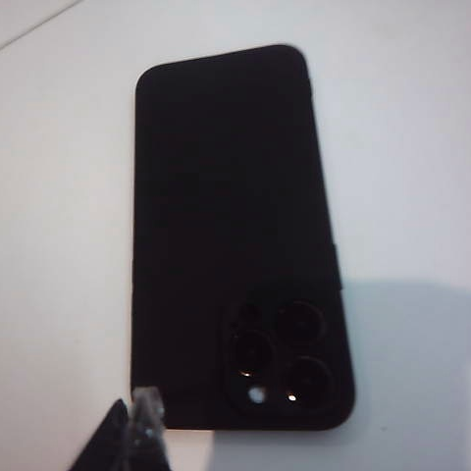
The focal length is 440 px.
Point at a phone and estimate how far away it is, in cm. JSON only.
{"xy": [240, 343], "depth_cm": 16.1}
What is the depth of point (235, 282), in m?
0.171
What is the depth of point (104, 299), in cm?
19.2
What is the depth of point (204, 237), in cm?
18.1
